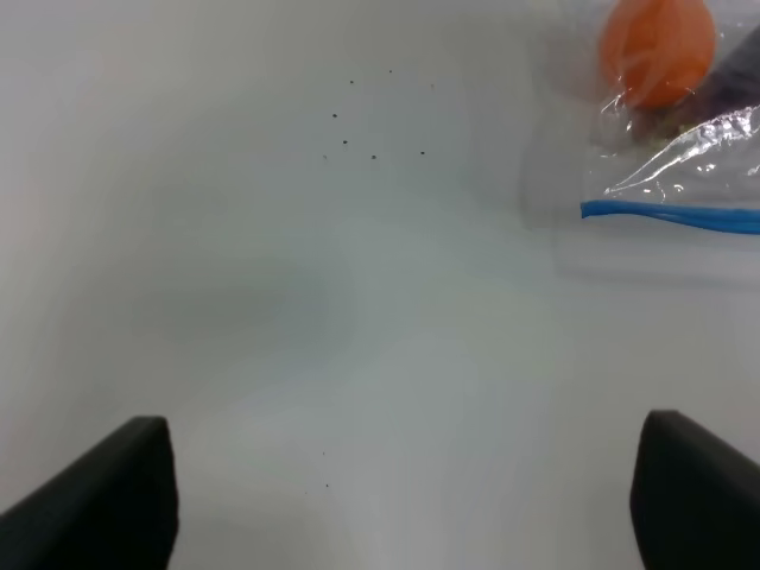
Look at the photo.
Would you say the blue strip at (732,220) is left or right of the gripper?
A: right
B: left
A
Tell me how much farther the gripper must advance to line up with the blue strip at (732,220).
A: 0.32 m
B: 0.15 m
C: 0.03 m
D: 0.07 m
A
